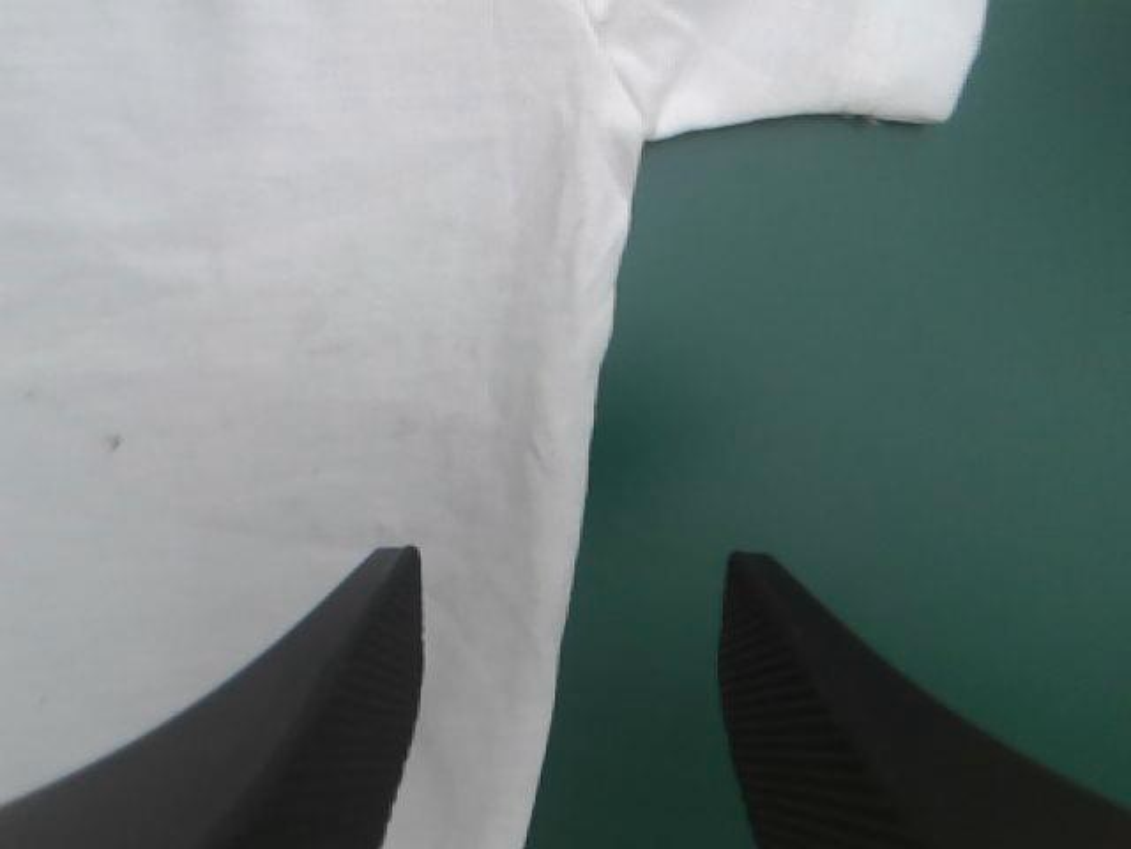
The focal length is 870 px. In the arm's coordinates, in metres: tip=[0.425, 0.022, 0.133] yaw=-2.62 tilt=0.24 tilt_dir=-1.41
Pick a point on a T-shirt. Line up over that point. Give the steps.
T-shirt: pixel (311, 234)
Spot straight below the gripper: (547, 513)
Error right in the image ≈ -0.045 m
Error up in the image ≈ 0.052 m
Image right, in the arm's axes = (cos(yaw), sin(yaw)) = (cos(-2.62), sin(-2.62)) = (-0.867, -0.498)
Image up, in the arm's axes = (-sin(yaw), cos(yaw)) = (0.498, -0.867)
Move = error right × image right + error up × image up = -0.045 × (-0.867, -0.498) + 0.052 × (0.498, -0.867) = (0.065, -0.023) m
Goal = tip + move = (0.425, 0.022) + (0.065, -0.023) = (0.490, -0.001) m
Length of the move = √(0.065² + (-0.023)²) = 0.069 m
Already lined up (within 0.02 m)? 0.069 ≥ 0.02, so no
